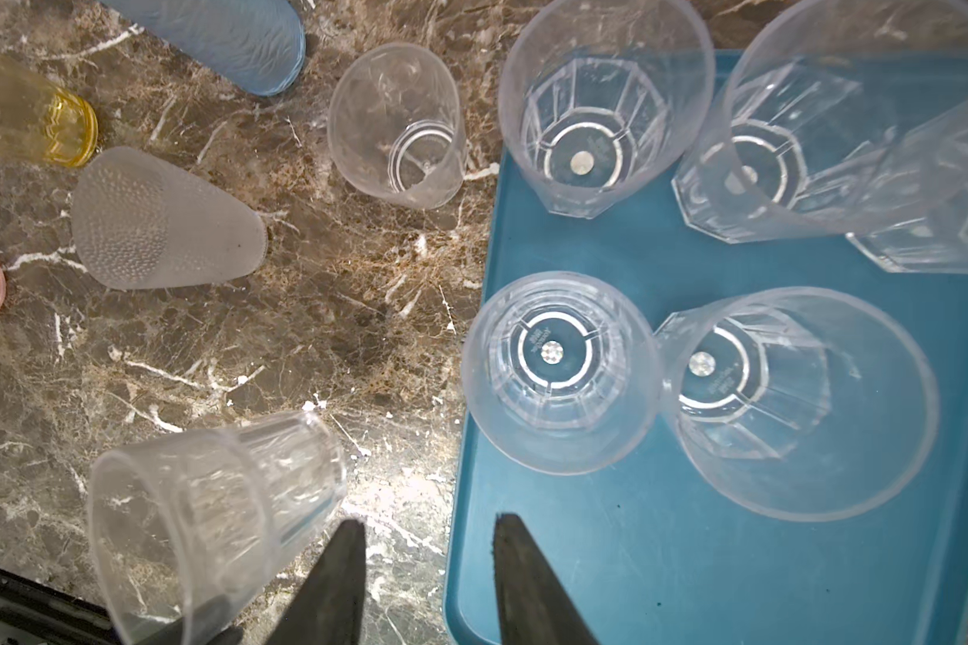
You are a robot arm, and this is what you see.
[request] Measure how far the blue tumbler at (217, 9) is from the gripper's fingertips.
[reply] Close to 28 centimetres.
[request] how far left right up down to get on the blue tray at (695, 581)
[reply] Go 16 centimetres to the right and 16 centimetres down.
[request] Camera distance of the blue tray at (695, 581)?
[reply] The camera is 24 centimetres from the blue tray at (695, 581).
